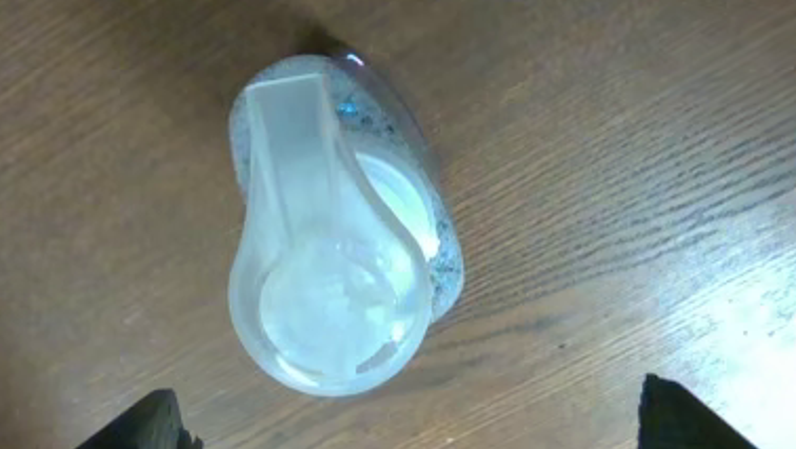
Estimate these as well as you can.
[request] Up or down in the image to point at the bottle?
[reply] Up
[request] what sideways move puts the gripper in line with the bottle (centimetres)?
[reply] Left by 0.5 centimetres
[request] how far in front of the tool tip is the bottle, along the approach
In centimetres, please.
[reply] 2.6 centimetres
